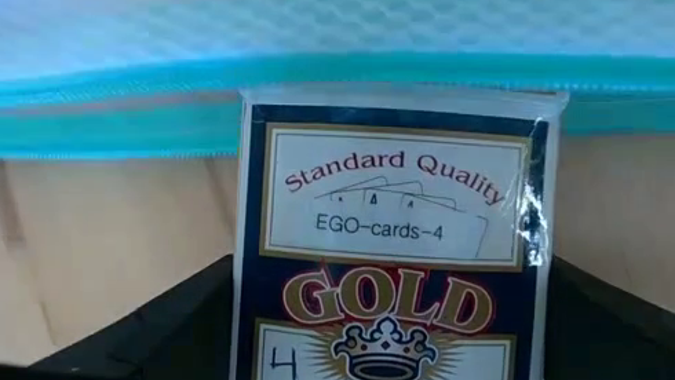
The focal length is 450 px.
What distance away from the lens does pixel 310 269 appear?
0.087 m

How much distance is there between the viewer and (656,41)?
0.352 feet

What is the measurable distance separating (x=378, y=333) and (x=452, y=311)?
1.5 centimetres

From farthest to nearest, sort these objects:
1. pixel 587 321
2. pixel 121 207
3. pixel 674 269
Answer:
pixel 121 207 → pixel 674 269 → pixel 587 321

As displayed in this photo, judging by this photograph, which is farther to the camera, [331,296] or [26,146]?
[26,146]

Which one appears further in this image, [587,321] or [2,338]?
[2,338]

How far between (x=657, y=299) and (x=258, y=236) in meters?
0.092

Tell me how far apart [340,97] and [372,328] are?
45 millimetres

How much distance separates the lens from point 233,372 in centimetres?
8.8

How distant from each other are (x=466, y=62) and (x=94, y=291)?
13.4cm

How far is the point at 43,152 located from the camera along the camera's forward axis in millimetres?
155

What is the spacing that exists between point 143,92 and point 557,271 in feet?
0.427

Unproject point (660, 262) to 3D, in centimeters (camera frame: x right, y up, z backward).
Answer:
(7.5, -1.7, -10.1)

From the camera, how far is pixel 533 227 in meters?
0.086

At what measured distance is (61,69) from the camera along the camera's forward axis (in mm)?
151

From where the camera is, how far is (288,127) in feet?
0.290

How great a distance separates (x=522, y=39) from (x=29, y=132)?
162mm

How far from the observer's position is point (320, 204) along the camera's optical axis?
87 millimetres

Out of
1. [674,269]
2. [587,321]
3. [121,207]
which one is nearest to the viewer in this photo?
[587,321]

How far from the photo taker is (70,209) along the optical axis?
0.493 ft

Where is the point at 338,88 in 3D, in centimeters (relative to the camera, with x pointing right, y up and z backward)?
(0.0, 2.0, -8.8)

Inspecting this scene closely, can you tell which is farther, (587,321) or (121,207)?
(121,207)

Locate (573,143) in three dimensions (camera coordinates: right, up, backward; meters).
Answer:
(0.058, 0.011, -0.108)
